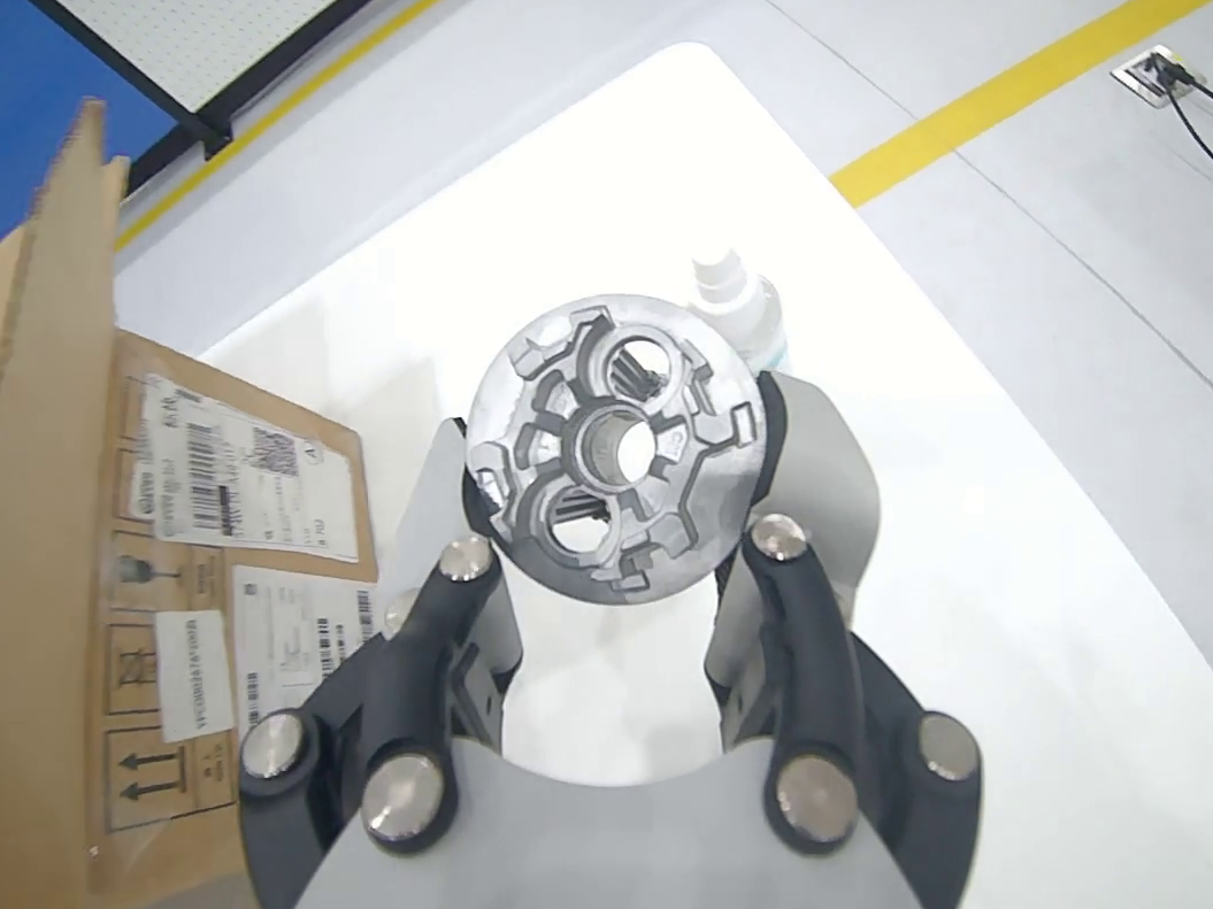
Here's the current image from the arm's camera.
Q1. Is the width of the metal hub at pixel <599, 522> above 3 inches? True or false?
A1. False

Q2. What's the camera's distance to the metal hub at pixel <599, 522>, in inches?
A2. 3.8 inches

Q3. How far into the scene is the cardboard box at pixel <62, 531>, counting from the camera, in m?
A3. 0.180 meters

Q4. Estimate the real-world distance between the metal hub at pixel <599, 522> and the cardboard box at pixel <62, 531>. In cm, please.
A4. 20.8 centimeters

